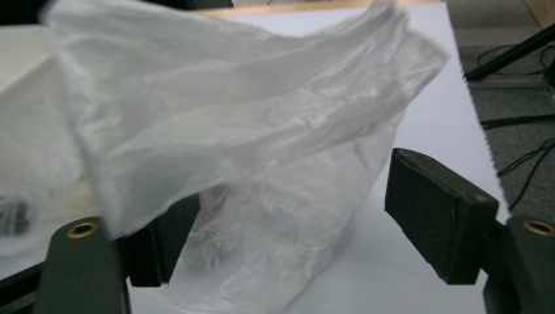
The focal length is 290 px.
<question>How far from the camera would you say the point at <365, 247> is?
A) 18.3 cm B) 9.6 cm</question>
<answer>A)</answer>
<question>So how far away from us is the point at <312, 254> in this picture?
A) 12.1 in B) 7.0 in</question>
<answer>B)</answer>
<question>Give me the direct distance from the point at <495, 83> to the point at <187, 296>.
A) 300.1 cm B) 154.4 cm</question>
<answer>B)</answer>
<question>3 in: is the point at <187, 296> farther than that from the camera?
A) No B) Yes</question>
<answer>B)</answer>
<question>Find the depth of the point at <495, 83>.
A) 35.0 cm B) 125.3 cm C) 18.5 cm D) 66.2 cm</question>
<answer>B)</answer>
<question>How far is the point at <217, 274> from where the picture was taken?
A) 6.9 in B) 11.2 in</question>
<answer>A)</answer>
